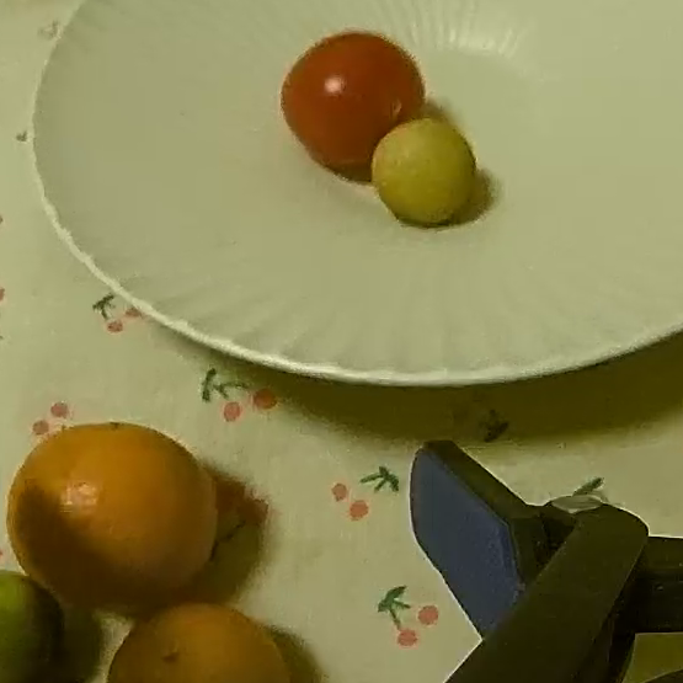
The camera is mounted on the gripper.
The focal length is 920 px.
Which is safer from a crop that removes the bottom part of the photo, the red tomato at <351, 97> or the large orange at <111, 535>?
the red tomato
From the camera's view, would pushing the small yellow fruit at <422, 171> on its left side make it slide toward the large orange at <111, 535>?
no
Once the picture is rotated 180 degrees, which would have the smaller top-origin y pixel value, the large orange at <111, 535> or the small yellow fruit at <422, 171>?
the large orange
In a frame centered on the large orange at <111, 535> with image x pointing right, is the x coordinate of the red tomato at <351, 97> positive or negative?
positive
